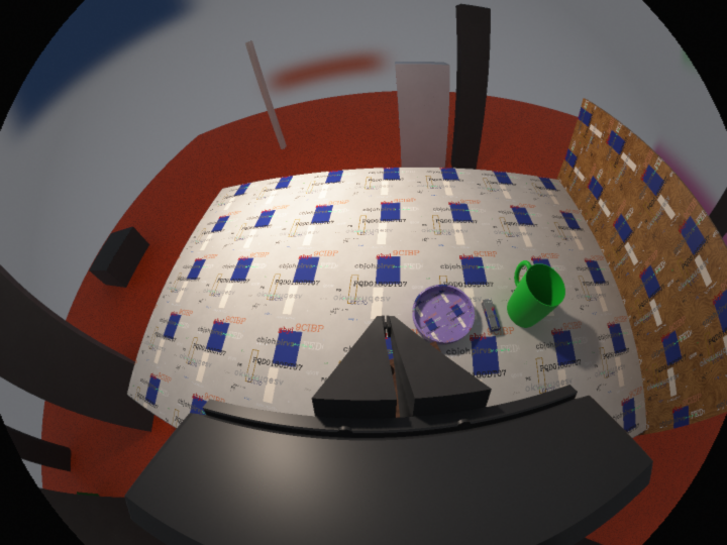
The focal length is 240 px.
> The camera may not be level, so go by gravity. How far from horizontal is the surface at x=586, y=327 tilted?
~0°
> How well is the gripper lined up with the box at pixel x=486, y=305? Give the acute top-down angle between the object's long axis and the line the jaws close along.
~86°
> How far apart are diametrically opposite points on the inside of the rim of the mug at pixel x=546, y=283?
~8 centimetres
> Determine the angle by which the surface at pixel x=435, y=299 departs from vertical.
~90°
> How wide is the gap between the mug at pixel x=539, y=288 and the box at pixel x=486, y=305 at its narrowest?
~3 centimetres
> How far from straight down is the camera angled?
~35°
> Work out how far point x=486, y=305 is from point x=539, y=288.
~11 centimetres
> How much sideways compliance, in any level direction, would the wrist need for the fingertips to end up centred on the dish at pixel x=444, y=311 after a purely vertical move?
~14 centimetres
